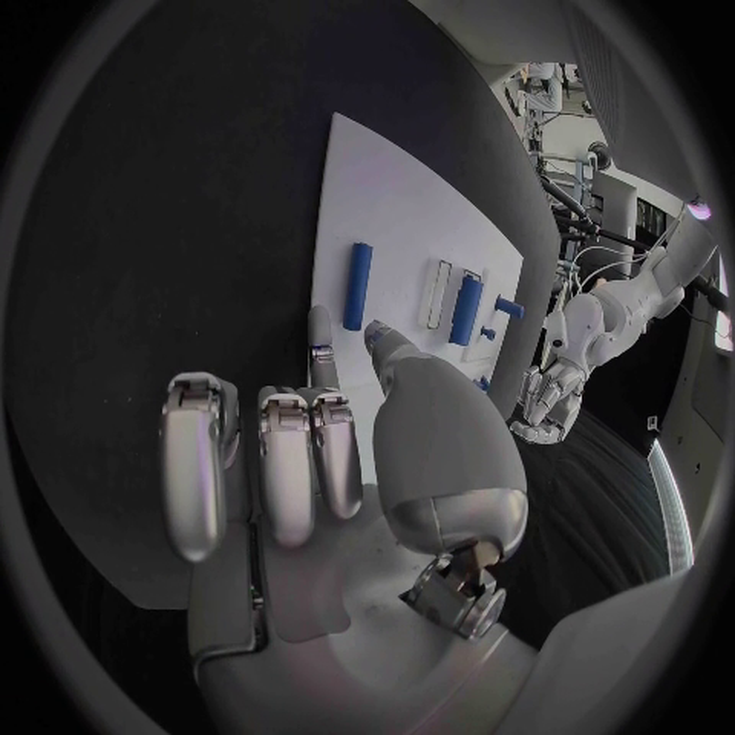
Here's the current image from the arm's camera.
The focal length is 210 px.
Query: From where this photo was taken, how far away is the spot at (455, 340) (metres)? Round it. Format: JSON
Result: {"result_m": 0.21}
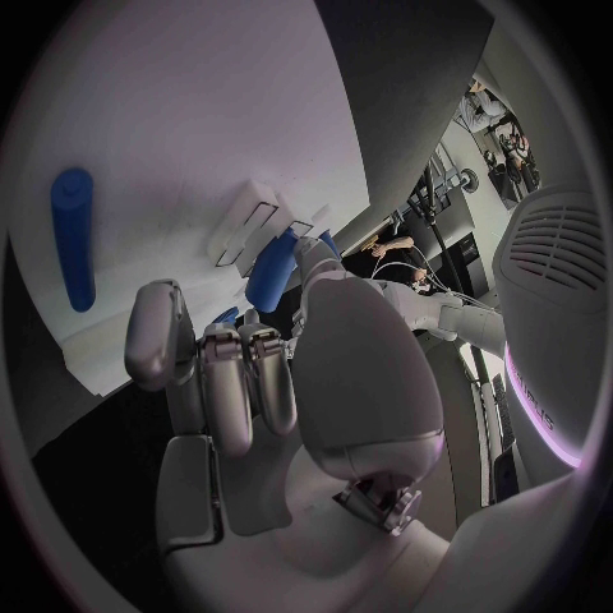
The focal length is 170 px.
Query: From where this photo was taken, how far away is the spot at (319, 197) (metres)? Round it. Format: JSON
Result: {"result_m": 0.15}
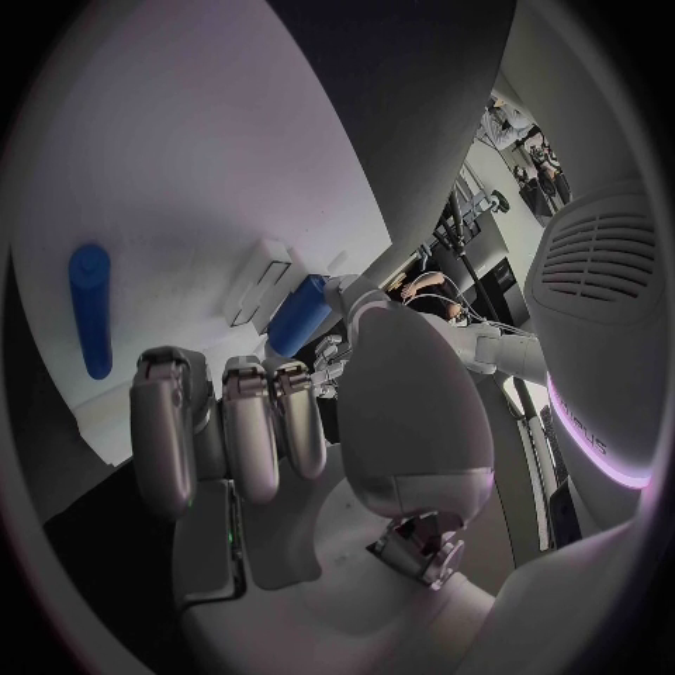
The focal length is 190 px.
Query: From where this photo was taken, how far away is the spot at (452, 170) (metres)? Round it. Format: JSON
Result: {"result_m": 0.20}
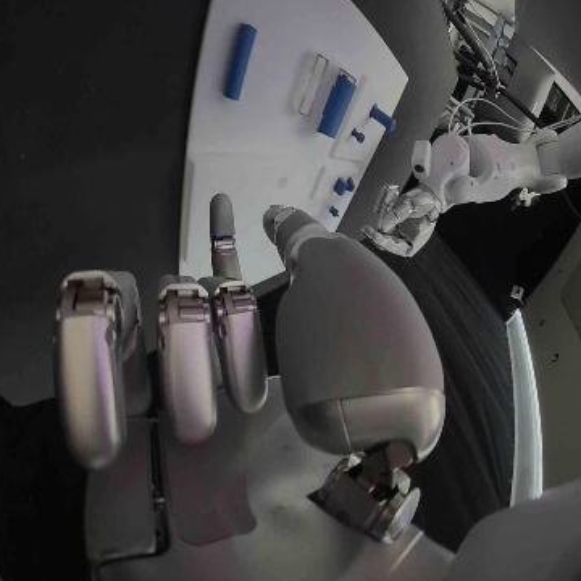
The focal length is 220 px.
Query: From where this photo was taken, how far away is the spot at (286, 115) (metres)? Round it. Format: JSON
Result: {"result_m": 0.21}
